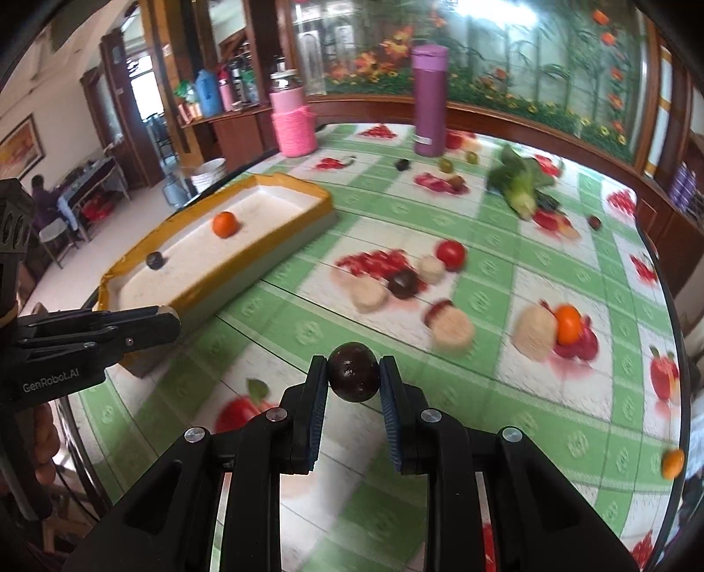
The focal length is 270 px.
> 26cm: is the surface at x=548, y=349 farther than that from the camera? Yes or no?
no
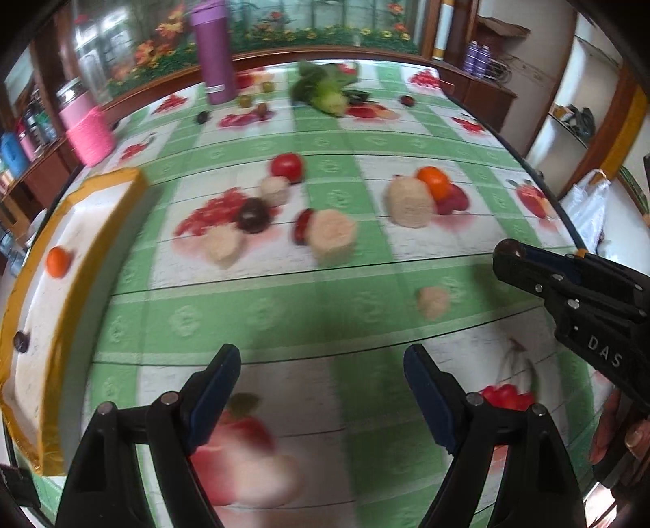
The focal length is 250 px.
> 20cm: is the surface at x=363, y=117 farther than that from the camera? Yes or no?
yes
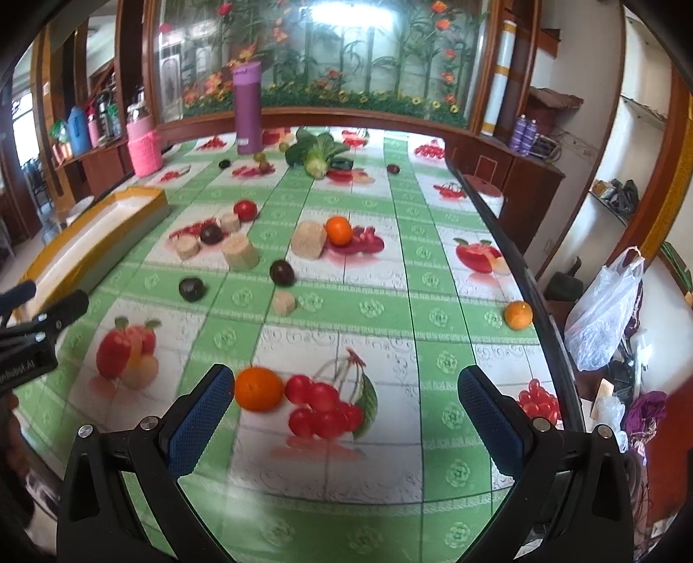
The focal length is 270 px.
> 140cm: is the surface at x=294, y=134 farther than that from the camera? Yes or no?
no
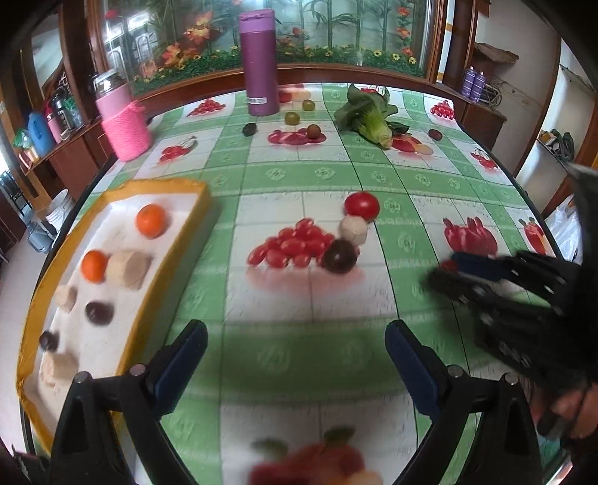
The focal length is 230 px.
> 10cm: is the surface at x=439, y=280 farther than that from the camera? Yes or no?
yes
